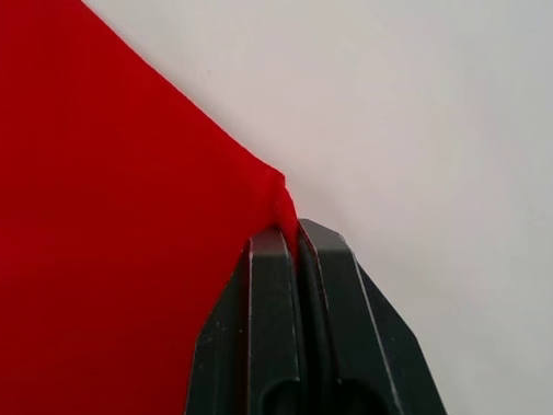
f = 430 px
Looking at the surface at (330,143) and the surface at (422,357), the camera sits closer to the surface at (422,357).
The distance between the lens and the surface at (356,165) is 12 centimetres.
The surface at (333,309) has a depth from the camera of 6 centimetres.
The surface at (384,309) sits 7 centimetres from the camera.
